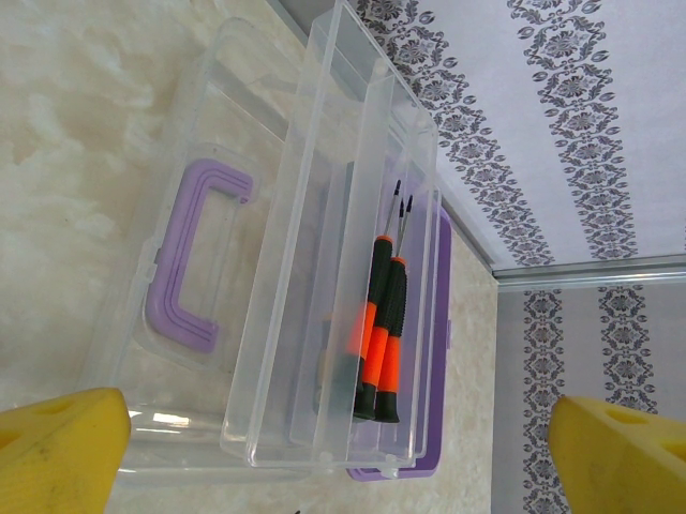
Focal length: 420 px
Query: To bring the purple handle within the gripper's grasp, should the gripper travel toward the camera image's right side?
Result: no
Query: Suppose the purple handle is slid to the left in the camera's view while the gripper stays still. Relative to the gripper, is the purple handle moving away from it or toward it?
Result: away from it
